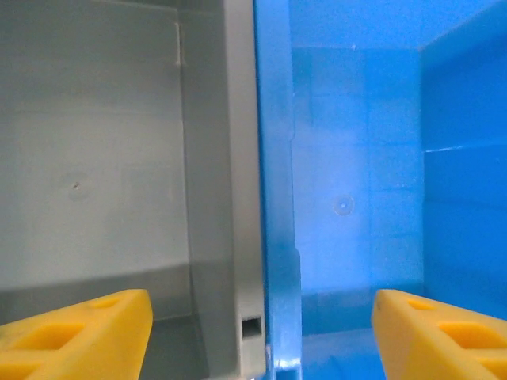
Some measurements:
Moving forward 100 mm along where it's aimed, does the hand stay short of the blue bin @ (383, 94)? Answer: Yes.
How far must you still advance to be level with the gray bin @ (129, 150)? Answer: Approximately 118 mm.
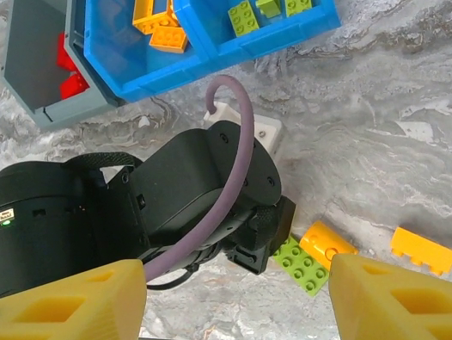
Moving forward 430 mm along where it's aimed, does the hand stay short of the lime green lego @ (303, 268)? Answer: No.
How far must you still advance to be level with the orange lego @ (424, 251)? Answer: Approximately 146 mm.
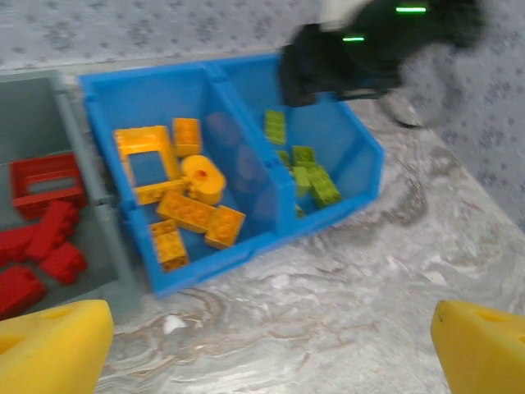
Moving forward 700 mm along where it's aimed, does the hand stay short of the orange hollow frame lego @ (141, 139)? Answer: No.
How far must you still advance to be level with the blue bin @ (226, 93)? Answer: Approximately 328 mm.
